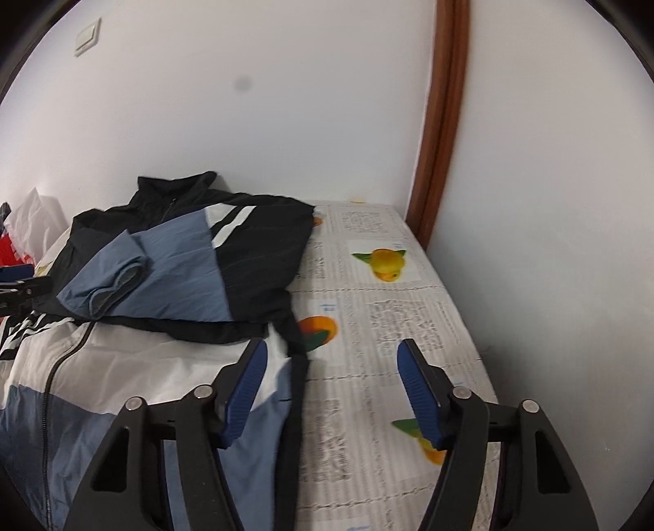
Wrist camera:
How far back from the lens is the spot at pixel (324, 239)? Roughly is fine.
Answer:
0.41 meters.
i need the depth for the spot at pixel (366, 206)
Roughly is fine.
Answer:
0.52 meters.
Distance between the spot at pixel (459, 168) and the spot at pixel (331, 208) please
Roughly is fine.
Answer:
0.26 meters.
